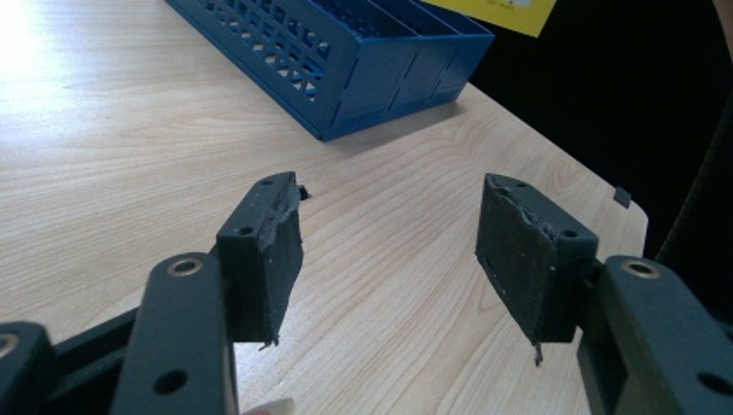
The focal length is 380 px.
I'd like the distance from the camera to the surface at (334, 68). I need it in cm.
27.6 cm
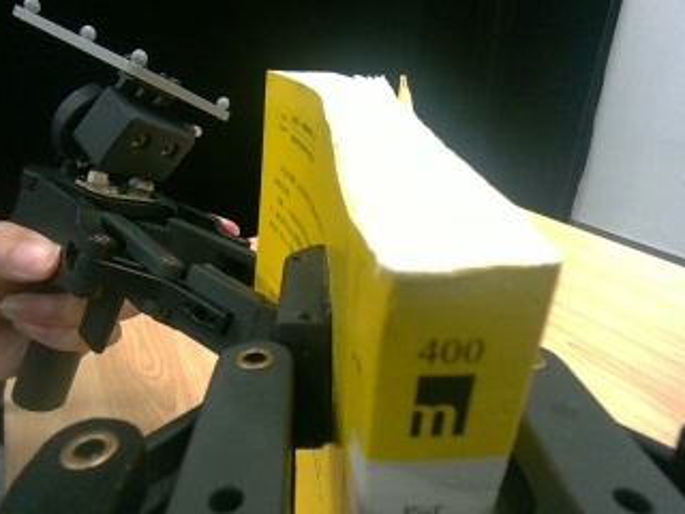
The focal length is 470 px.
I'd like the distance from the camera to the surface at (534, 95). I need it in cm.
142.9 cm
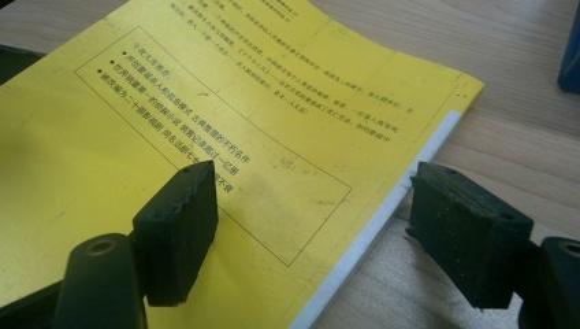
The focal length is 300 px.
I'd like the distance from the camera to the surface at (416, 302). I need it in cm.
9.2 cm
